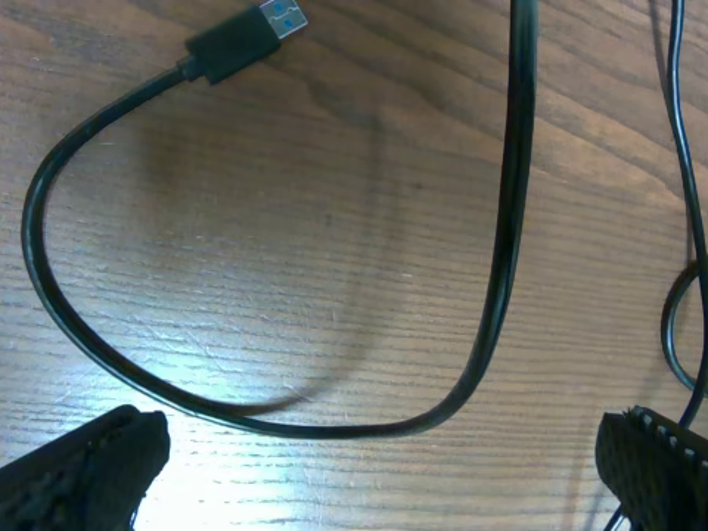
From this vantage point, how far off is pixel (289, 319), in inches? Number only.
7.1
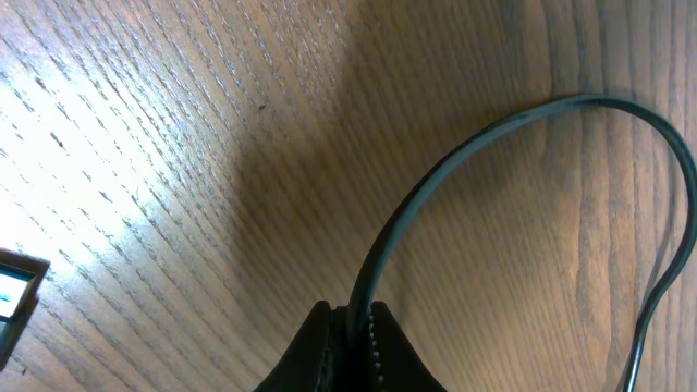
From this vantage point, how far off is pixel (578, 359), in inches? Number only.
7.4
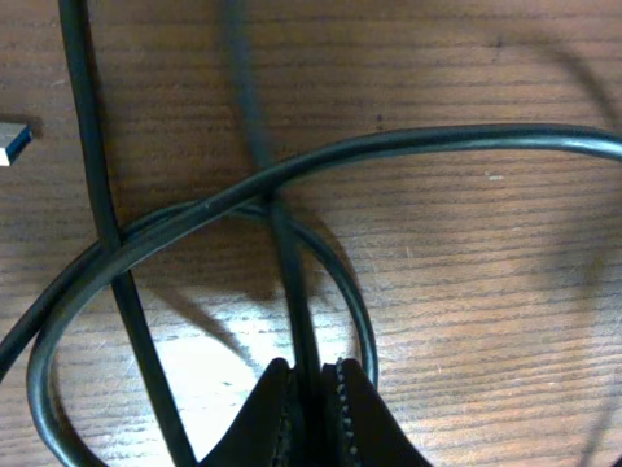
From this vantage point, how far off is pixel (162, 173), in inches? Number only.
4.1
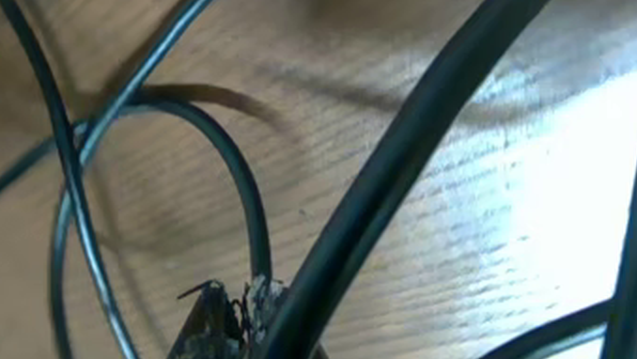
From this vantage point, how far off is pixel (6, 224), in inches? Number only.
8.2
